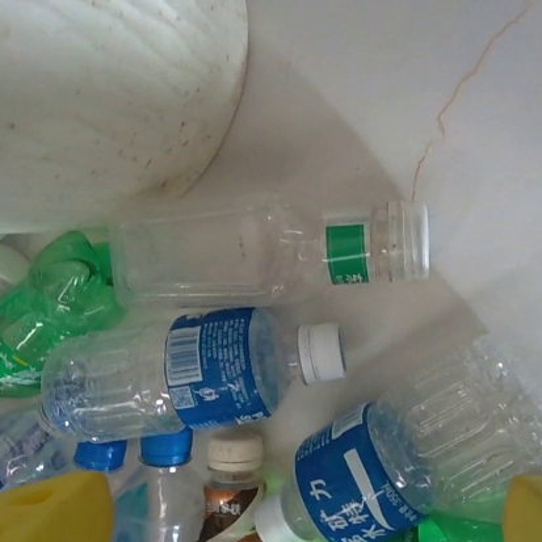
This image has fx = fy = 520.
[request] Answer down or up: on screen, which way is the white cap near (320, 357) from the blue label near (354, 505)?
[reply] up
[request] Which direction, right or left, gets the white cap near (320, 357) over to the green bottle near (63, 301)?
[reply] left
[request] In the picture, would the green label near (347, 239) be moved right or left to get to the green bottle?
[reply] left
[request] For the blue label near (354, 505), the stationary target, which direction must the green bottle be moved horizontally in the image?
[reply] right
